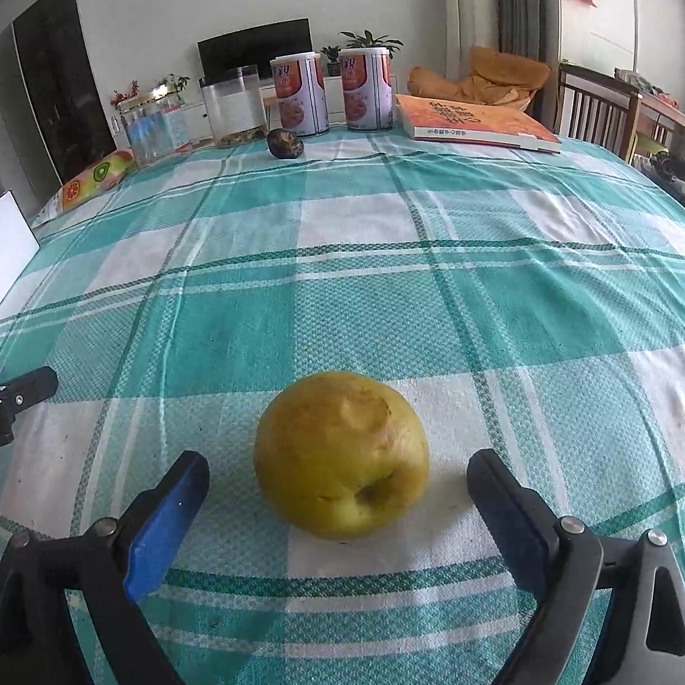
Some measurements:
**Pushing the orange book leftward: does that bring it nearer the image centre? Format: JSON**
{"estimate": "yes"}

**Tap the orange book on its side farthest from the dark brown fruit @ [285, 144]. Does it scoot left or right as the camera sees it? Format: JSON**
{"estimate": "left"}

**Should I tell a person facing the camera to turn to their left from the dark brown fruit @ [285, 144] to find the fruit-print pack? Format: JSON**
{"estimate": "no"}

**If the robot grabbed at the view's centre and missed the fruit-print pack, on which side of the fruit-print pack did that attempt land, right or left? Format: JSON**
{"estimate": "right"}

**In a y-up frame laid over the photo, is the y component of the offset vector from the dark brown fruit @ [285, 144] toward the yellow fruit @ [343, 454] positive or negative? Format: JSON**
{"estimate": "negative"}

